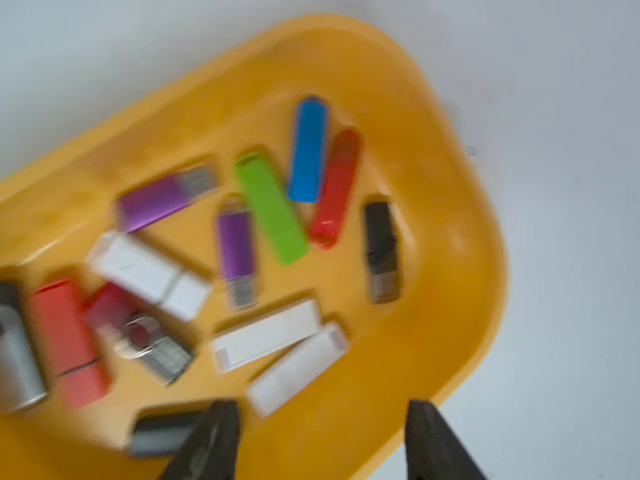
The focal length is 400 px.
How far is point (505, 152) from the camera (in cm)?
26.5
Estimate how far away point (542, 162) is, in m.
0.275
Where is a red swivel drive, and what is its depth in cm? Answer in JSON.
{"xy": [327, 222], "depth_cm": 21.1}
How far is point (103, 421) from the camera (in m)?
0.191
